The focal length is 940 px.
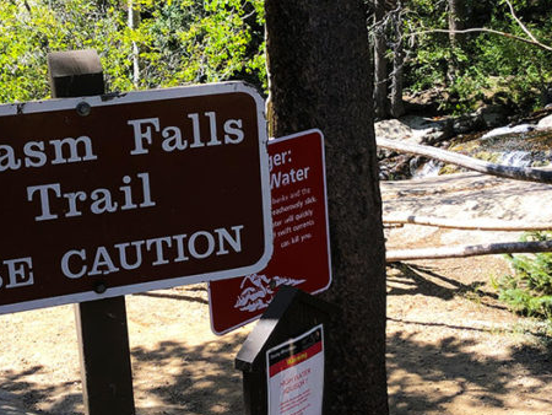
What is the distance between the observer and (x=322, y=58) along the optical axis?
3763 millimetres

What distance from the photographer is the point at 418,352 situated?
6.72 metres

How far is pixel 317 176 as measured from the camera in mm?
3464

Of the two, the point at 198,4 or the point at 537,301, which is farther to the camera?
the point at 198,4

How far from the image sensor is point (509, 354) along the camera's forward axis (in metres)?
6.48

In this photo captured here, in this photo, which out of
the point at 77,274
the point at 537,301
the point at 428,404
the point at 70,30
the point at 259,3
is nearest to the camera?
the point at 77,274

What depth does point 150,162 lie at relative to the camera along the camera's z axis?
2.13 m

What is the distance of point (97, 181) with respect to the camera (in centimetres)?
208

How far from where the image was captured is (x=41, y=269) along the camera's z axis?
6.73 feet

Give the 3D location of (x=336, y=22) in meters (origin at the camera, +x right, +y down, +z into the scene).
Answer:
(0.24, -0.74, 3.76)

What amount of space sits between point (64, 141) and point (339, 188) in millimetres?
1937

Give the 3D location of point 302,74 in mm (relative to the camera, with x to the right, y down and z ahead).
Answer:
(105, -539, 3782)

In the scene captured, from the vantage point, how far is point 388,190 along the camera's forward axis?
37.9 ft

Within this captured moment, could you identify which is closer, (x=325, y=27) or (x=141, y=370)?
(x=325, y=27)

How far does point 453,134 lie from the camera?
20956 mm

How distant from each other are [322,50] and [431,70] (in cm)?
2124

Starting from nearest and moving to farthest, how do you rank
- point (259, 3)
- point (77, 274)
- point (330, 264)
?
point (77, 274), point (330, 264), point (259, 3)

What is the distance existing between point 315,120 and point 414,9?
66.0ft

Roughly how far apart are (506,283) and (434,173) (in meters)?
8.55

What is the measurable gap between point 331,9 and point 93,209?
76.7 inches

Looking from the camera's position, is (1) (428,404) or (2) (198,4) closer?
(1) (428,404)

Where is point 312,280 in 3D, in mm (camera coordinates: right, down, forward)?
(131, 266, 3451)

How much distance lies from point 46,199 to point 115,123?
23 centimetres
